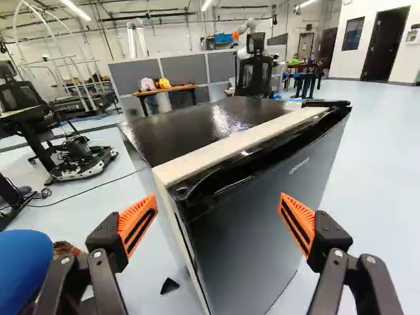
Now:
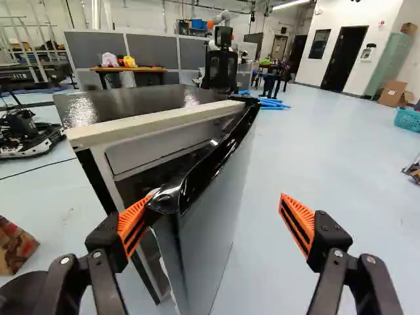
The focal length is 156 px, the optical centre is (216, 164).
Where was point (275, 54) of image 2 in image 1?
[302, 53]
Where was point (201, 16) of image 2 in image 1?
[222, 30]
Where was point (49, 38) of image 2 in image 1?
[94, 72]
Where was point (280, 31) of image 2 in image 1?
[305, 28]
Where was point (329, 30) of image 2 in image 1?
[363, 18]
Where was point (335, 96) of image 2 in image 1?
[379, 87]
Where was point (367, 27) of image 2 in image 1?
[408, 7]
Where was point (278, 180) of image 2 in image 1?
[336, 191]
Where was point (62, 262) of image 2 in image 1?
on the gripper
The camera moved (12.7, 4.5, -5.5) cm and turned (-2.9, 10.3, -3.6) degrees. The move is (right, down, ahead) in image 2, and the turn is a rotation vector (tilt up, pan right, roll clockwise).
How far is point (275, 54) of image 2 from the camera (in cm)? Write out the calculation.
Match in image 1: (302, 53)
Lens distortion: small
Corrected for the turn = (302, 53) rotated by (2.9, -10.3, 3.6) degrees = (277, 55)
Parallax in x = 277 - 275 = 2 px, too small to triangulate
Estimated depth ≈ 723.0 cm
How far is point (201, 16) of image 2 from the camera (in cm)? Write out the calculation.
Match in image 1: (222, 30)
Lens distortion: small
Corrected for the turn = (222, 30) rotated by (2.9, -10.3, 3.6) degrees = (203, 15)
Parallax in x = 203 - 201 = 2 px, too small to triangulate
Estimated depth ≈ 610.3 cm
